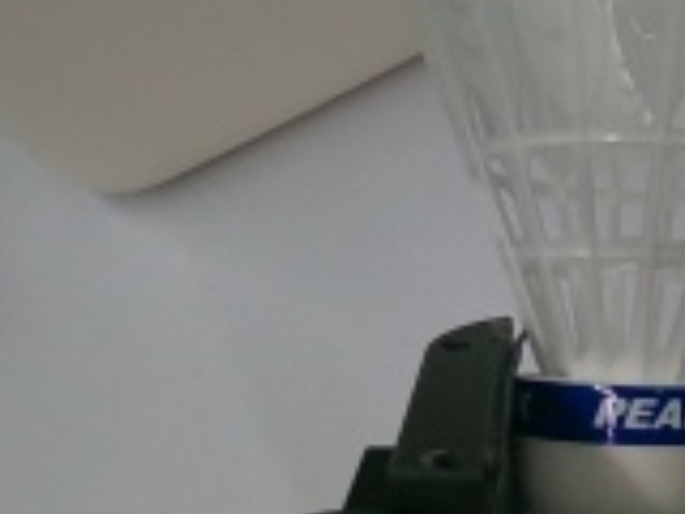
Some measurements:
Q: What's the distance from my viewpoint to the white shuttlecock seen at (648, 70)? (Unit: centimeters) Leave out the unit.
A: 7.7
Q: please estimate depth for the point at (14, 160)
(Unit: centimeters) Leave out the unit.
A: 35.1
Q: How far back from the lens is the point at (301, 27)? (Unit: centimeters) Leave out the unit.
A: 28.3
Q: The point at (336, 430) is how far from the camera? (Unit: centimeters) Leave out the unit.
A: 27.0
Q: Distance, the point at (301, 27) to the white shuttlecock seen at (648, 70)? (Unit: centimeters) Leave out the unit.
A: 21.5
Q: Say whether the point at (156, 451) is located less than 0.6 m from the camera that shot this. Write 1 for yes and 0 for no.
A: 1
